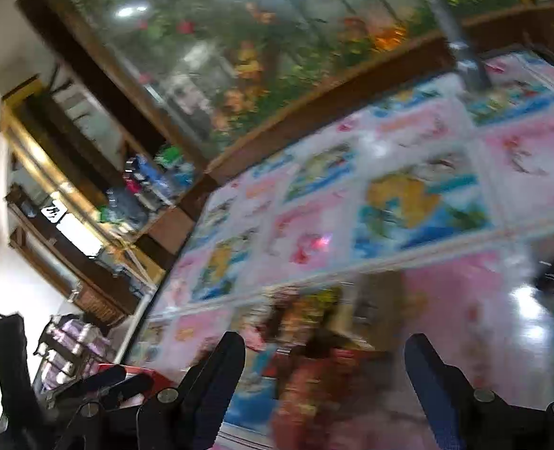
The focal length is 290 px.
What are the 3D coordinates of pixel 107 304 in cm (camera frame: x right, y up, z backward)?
(-244.1, -101.3, -352.8)

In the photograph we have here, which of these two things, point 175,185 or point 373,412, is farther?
point 175,185

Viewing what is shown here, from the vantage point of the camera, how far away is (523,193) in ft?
0.540

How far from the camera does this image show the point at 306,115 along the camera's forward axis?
1.240m

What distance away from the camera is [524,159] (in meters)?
0.183

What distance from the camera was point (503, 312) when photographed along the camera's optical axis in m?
0.124

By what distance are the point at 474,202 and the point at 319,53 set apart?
1188 mm

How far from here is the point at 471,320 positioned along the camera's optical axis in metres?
0.136

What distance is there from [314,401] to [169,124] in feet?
5.404

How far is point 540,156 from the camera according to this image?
172mm

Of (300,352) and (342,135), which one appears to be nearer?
(300,352)

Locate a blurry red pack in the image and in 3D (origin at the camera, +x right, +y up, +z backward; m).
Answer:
(315, 414), at (0.016, -0.094, -0.123)

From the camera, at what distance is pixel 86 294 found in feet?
11.836

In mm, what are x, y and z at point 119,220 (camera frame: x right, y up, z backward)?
(-1161, 63, -1925)

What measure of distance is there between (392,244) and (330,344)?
105 mm

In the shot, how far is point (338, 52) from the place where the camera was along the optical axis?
1096 millimetres

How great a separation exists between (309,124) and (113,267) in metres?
3.571

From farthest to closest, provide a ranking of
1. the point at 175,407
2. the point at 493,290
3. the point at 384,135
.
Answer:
1. the point at 384,135
2. the point at 493,290
3. the point at 175,407
